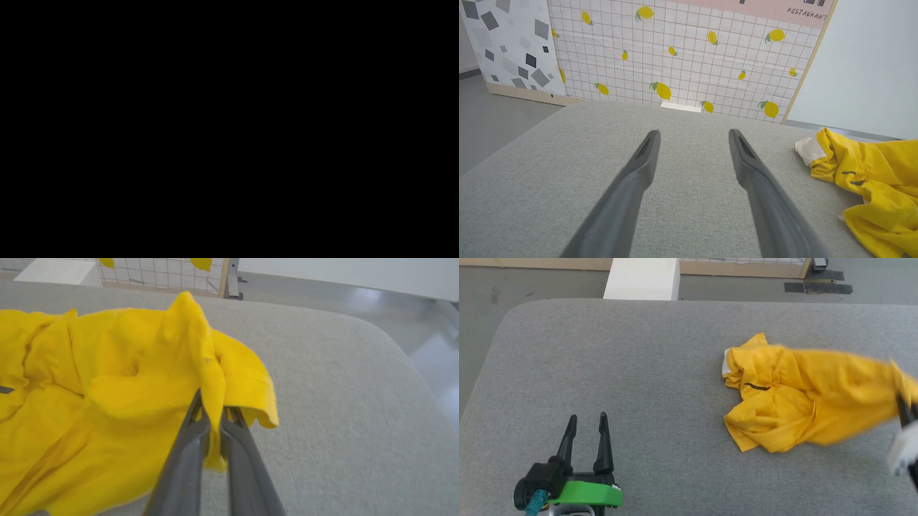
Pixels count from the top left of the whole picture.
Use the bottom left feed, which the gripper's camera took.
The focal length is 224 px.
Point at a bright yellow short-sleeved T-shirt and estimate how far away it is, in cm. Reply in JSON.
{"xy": [51, 405], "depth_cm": 20.2}
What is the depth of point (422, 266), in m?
0.875
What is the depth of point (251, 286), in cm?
101.9
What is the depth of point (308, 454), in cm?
21.5
